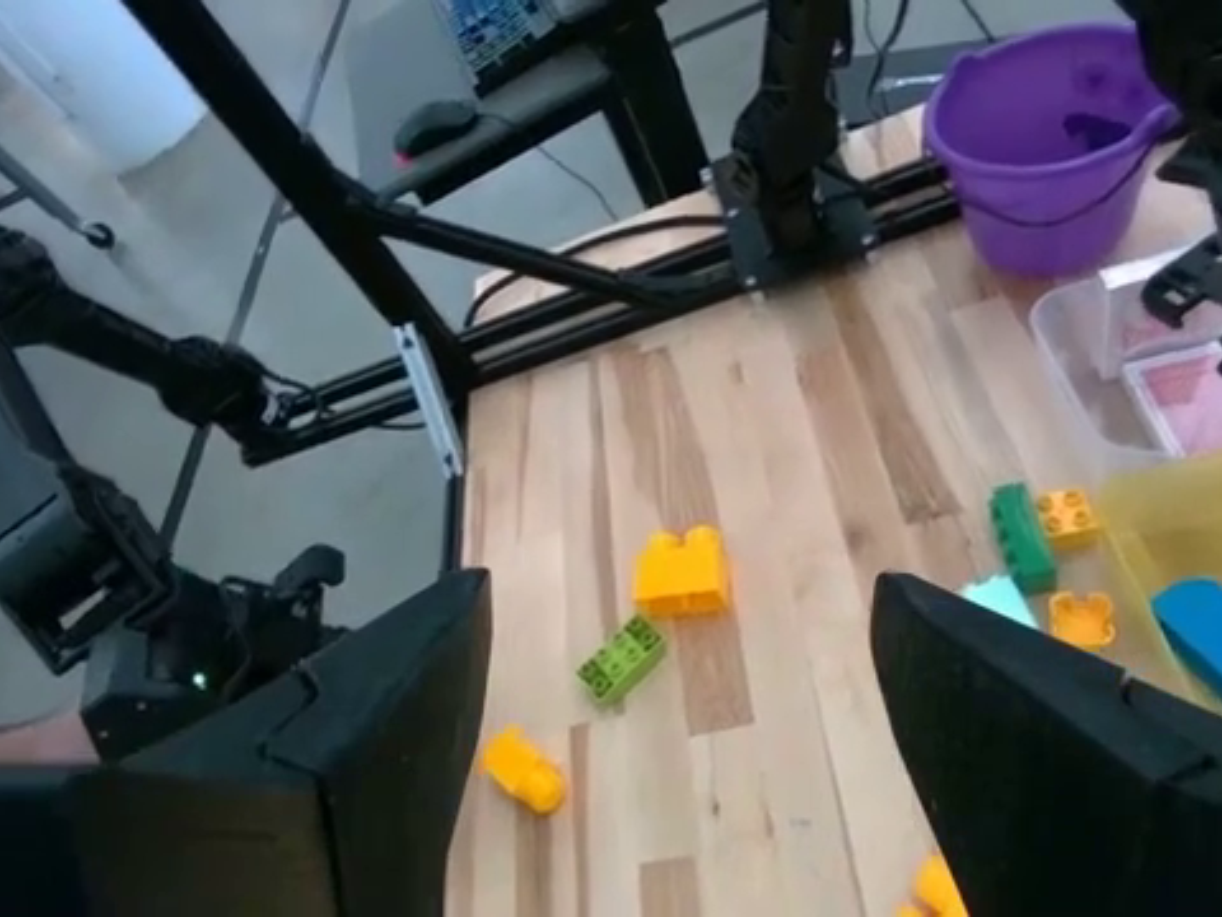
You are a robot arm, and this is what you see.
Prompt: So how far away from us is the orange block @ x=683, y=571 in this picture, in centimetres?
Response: It's roughly 60.0 cm from the lens.

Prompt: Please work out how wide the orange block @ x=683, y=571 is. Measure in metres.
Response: That'd be about 0.070 m.

